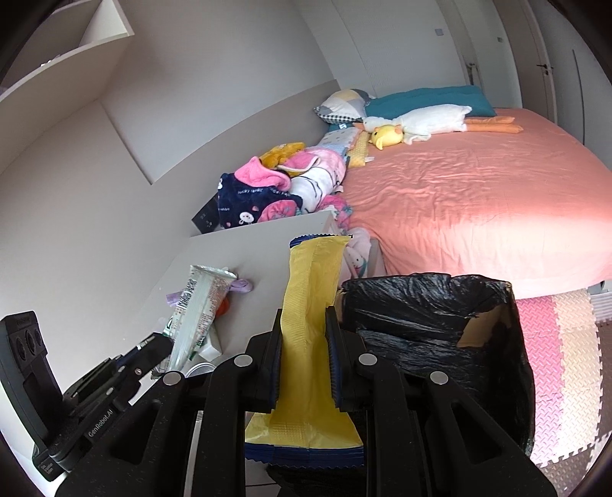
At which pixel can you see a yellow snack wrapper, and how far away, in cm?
[310,306], 11.1 cm

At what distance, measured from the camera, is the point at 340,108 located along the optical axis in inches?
60.50

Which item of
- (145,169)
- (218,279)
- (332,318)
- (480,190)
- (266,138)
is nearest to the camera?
(332,318)

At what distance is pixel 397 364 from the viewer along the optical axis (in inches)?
17.76

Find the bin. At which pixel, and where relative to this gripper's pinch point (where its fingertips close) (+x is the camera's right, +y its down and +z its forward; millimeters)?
(432, 325), offset (251, 98, 278)

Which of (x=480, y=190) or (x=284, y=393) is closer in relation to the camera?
(x=284, y=393)

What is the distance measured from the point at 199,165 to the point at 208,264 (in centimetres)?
43.9

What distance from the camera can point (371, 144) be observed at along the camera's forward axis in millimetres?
1368

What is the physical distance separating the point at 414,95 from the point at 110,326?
2.179 meters

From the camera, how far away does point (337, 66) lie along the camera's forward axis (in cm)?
203.7

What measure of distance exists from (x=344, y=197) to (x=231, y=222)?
1.681 ft

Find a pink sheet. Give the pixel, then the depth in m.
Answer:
[478, 199], 0.683 m

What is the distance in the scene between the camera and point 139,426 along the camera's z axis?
0.041 m

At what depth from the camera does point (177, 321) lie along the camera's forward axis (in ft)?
0.551

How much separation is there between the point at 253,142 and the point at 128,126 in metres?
0.607

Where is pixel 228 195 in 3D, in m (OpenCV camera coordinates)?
(-0.250, -0.203, 0.715)

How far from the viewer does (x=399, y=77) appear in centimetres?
194.3

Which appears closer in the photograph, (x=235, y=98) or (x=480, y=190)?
(x=480, y=190)

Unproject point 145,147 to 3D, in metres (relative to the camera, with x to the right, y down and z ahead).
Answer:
(-0.496, -0.343, 0.543)

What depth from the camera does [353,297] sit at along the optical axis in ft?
1.440
